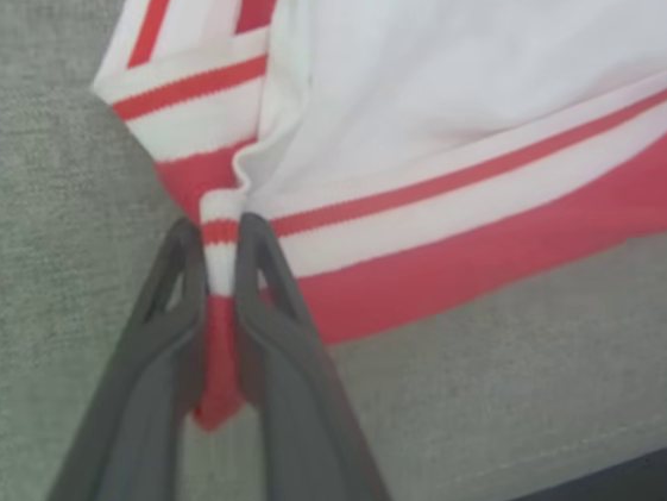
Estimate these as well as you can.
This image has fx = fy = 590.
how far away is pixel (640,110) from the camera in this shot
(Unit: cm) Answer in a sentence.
Relative to the camera, pixel (640,110) sits at a depth of 15.4 centimeters.
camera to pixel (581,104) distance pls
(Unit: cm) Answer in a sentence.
The distance between the lens and pixel (581,104) is 14.6 centimeters.
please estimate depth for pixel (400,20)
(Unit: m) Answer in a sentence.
In this image, the depth of pixel (400,20) is roughly 0.115 meters.
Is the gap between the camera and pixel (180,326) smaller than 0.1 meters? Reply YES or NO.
YES.
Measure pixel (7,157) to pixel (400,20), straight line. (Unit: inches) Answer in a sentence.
Going straight from pixel (7,157) to pixel (400,20) covers 3.3 inches.
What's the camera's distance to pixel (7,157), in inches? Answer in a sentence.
The estimated depth of pixel (7,157) from the camera is 4.2 inches.
